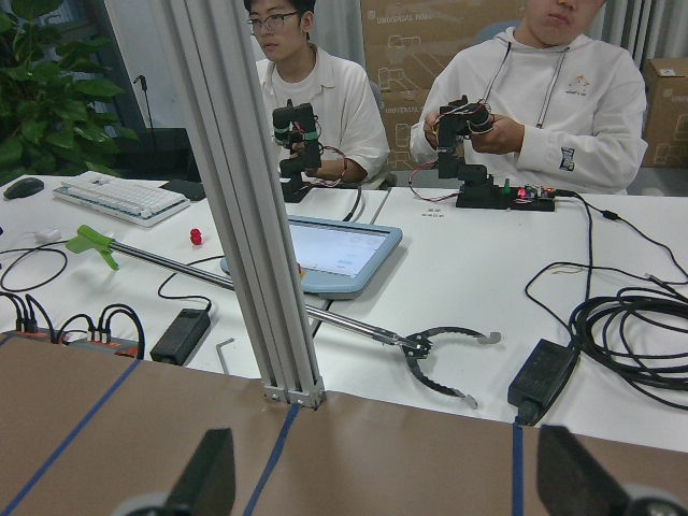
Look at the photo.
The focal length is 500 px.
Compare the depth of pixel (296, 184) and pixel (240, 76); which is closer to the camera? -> Pixel (240, 76)
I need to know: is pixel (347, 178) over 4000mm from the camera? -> No
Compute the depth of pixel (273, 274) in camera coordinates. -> 471mm
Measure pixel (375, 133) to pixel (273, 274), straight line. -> 1098mm
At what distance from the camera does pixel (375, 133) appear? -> 1489mm
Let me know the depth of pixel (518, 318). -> 753mm
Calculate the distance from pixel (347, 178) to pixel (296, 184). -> 285mm
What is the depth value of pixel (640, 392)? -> 619mm
